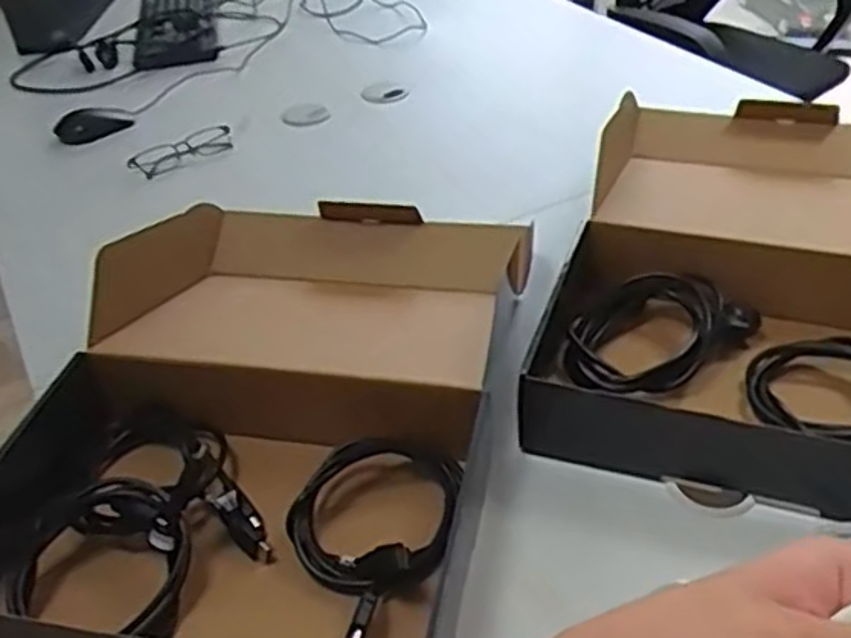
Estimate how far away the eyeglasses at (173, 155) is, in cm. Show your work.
Endpoints: (129, 168), (231, 130)
Actual size ≈ 14.3 cm
Size in the image = √((231 - 129)² + (168 - 130)²) = 109 px
Focal length ≈ 890 px
Depth = focal length × actual size / size in the image = 890 × 14.3 / 109 = 116.8 cm
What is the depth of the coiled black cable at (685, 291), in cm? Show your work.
Endpoints: (574, 385), (718, 289)
Actual size ≈ 15.1 cm
Size in the image = √((718 - 574)² + (385 - 289)²) = 173 px
Depth = focal length × actual size / size in the image = 890 × 15.1 / 173 = 77.7 cm
